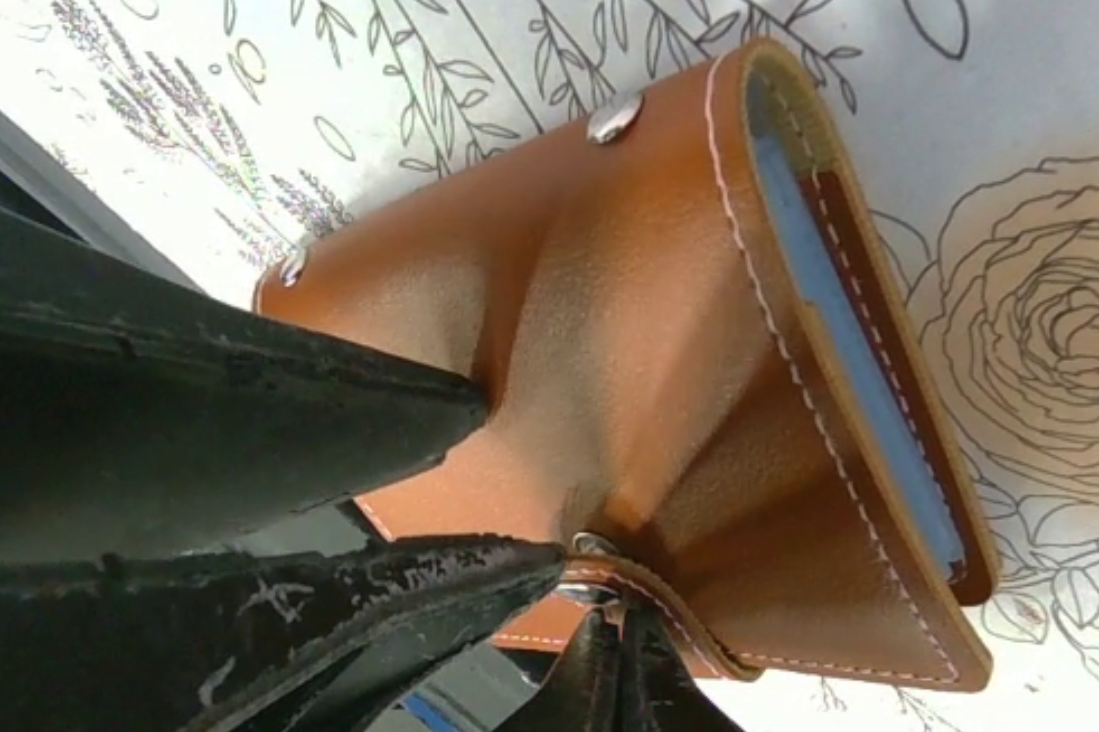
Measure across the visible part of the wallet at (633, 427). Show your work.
Physical span ≈ 7.9 cm
Opposite edges: (515, 149), (739, 676)
Span in the image = √((739 − 515)² + (676 − 149)²) = 573 px
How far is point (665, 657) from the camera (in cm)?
12.4
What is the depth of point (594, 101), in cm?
11.1
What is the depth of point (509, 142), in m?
0.122
